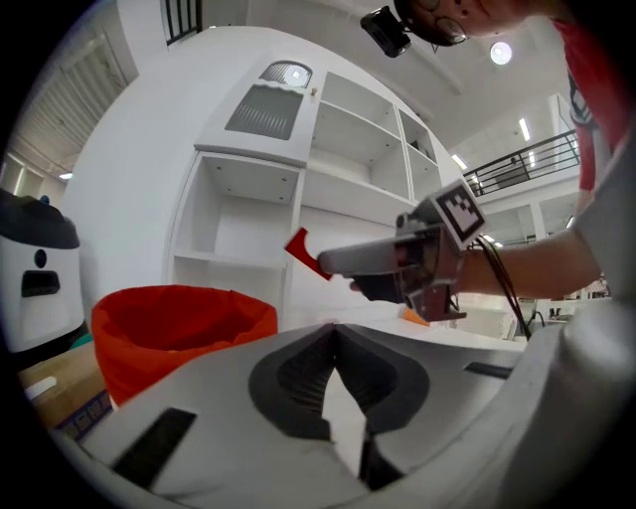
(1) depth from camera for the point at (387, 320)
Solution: ~63.9 centimetres
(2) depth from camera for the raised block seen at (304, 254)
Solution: ~14.9 centimetres
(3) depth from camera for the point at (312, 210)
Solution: ~59.9 centimetres
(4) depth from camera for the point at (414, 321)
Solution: ~60.1 centimetres
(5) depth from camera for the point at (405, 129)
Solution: ~65.5 centimetres
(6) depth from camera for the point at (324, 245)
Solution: ~60.6 centimetres
